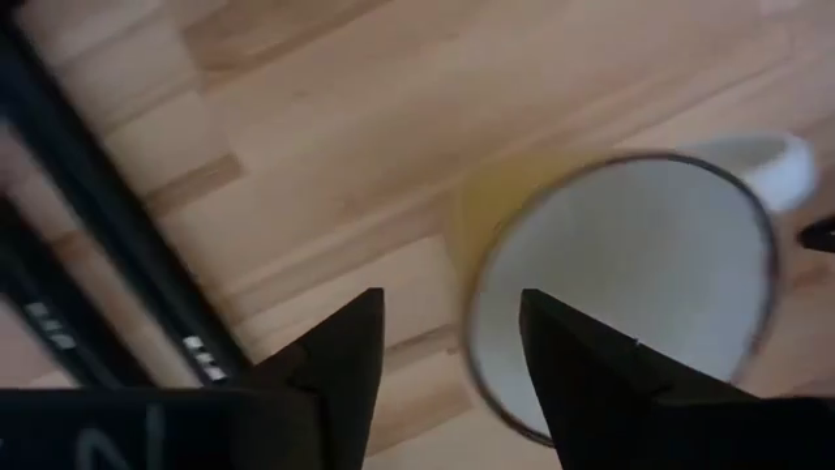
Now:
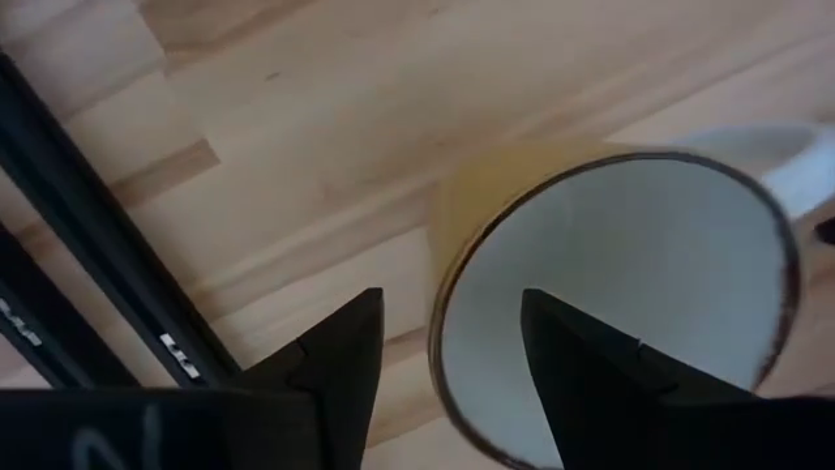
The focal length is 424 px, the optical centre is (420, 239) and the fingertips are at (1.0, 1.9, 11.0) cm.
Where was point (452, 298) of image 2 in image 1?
[474, 297]
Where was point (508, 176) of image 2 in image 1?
[515, 183]
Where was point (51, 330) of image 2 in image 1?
[82, 333]
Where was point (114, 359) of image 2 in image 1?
[134, 361]
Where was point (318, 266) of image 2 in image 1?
[336, 272]
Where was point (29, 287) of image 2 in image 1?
[63, 292]
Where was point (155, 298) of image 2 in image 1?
[181, 302]
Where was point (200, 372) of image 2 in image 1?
[226, 374]
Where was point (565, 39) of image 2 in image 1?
[568, 61]
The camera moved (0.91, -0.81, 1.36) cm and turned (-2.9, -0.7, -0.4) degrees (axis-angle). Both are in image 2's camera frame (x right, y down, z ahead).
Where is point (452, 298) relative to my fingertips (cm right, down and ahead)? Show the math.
Same point in image 1: (474, 297)
Lens distortion: small
With the camera's turn undone = (474, 297) rotated by (2.9, 0.7, 0.4) degrees = (479, 276)
Disparity in x = 479 - 452 = 27 px
Pixels from centre = 479 - 420 = 59 px
Depth = (focal length * move right - pixels from centre * move ahead) / disparity = (424 * 0.91 - 59 * 1.36) / 27 = (385.84 - 80.24) / 27 = 305.6 / 27 = 11.3 cm
Right of the camera = (x - centre x) * depth / focal length = (452 - 420) * 11.3 / 424 = 0.9 cm
Down from the camera = (y - centre y) * depth / focal length = (298 - 239) * 11.3 / 424 = 1.6 cm
From the fingertips = (right, down, depth) - fingertips = (0.9, 1.6, 11.3) - (1.0, 1.9, 11.0) = (-0.1, -0.3, 0.3) cm
Between the fingers? yes
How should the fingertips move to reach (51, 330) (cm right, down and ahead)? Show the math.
Same point in image 1: (82, 333)
Lens distortion: small
With the camera's turn undone = (82, 333) rotated by (2.9, 0.7, 0.4) degrees = (93, 308)
Disparity in x = 93 - 51 = 42 px
Pixels from centre = 93 - 420 = -327 px
Depth = (focal length * move right - pixels from centre * move ahead) / disparity = (424 * 0.91 - (-327) * 1.36) / 42 = (385.84 - (-444.72)) / 42 = 830.56 / 42 = 19.8 cm
Right of the camera ≈ -17.5 cm
Down from the camera ≈ 4.3 cm
From the fingertips = (right, down, depth) - fingertips = (-17.5, 4.3, 19.8) - (1.0, 1.9, 11.0) = (-18.5, 2.4, 8.8) cm
Between the fingers? no
